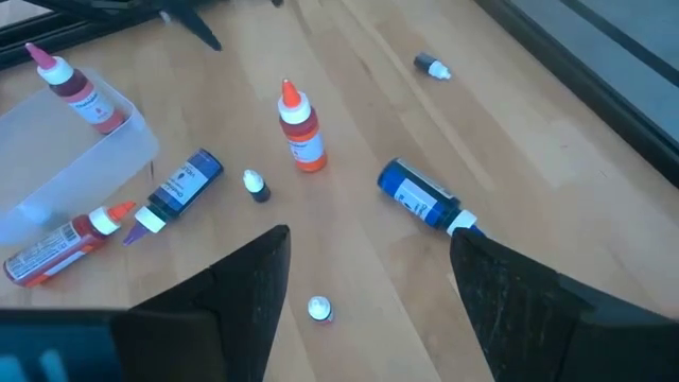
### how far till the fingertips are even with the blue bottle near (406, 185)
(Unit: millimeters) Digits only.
209

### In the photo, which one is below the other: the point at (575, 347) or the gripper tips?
The point at (575, 347).

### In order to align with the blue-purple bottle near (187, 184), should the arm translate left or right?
left

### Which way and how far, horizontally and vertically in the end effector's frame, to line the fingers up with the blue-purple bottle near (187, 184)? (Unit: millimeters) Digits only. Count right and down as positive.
[-164, 61]

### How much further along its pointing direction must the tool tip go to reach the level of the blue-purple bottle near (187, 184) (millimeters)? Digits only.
235

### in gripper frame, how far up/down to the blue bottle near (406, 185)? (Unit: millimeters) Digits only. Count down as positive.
52

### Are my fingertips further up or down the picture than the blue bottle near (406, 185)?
Down.

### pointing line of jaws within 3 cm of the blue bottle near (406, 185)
No.

